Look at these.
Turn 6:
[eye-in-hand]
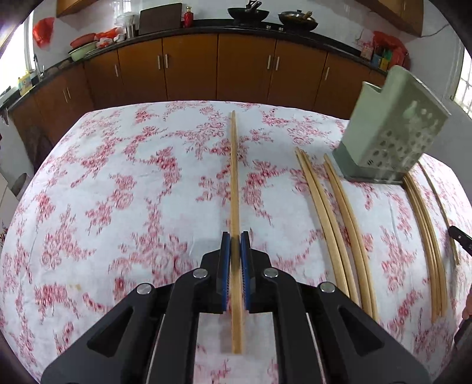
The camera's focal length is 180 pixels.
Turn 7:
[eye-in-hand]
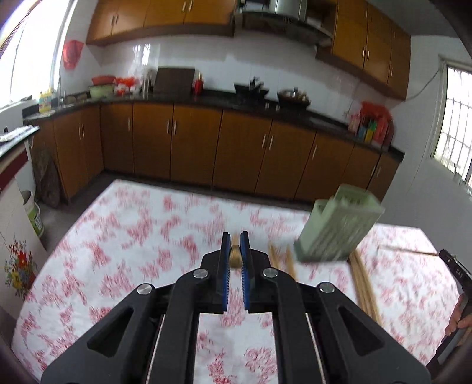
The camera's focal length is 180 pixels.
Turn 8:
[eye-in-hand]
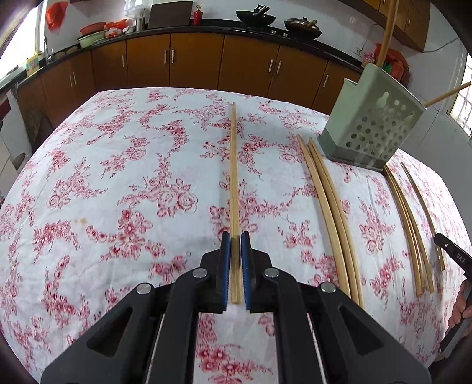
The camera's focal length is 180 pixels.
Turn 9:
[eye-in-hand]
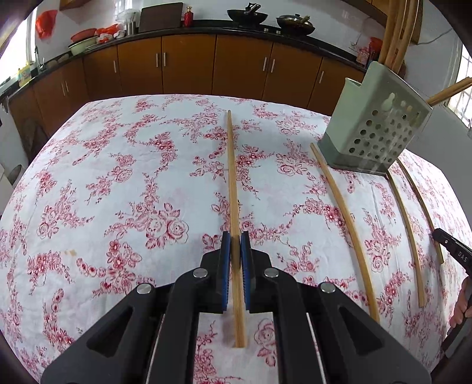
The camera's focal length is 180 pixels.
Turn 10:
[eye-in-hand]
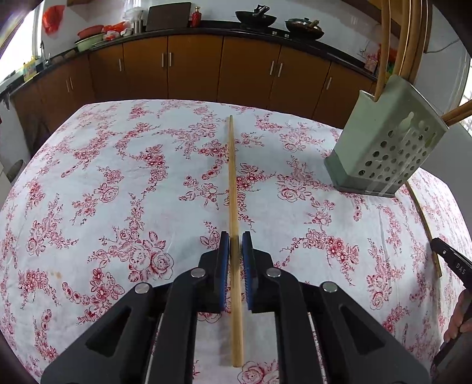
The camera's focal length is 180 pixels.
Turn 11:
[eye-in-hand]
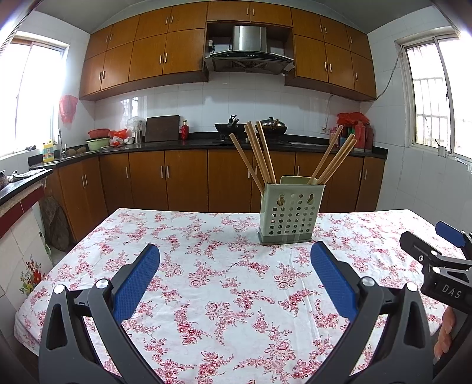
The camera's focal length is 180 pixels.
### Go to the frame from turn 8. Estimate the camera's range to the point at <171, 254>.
Close to 11.3 centimetres.

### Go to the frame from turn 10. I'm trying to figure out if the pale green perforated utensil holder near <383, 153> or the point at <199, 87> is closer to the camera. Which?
That's the pale green perforated utensil holder near <383, 153>.

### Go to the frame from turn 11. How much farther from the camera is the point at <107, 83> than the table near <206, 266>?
I'd say 102.7 centimetres.

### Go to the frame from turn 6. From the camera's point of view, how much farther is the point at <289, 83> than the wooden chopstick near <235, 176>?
by 90.7 centimetres

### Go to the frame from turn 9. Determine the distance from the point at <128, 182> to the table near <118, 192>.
approx 1.4 centimetres

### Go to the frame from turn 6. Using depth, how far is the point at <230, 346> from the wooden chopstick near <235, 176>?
Straight line: 13.4 centimetres.

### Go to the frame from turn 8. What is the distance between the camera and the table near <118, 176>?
Depth: 14.5 centimetres.

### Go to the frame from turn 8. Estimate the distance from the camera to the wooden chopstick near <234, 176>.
I'd estimate 16.3 centimetres.

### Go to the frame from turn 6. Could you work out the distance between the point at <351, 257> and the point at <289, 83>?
128.0 centimetres

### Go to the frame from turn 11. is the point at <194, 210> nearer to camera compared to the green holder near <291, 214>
Nope.

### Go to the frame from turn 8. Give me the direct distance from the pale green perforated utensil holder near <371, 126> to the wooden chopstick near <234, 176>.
18.3 centimetres or so.

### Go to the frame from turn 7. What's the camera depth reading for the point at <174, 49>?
136.5 centimetres from the camera.

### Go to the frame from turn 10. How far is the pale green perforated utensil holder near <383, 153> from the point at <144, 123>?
My estimate is 28.3 centimetres.

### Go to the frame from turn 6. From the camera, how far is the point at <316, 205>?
It's 15.1 centimetres away.

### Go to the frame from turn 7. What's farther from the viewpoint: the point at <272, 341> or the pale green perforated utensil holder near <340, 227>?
I'd go with the pale green perforated utensil holder near <340, 227>.

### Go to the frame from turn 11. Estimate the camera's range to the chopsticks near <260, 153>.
Roughly 30.6 centimetres.

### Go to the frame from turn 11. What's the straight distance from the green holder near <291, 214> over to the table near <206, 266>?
I'd say 19.8 centimetres.

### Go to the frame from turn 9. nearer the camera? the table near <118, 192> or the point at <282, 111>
The nearer one is the table near <118, 192>.

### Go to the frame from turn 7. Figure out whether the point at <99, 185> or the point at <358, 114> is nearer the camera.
The point at <99, 185>, it seems.

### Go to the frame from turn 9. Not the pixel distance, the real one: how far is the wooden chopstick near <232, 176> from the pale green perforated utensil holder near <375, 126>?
Best guess: 16.9 centimetres.

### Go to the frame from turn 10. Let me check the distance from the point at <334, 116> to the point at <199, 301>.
I'd say 153.8 centimetres.

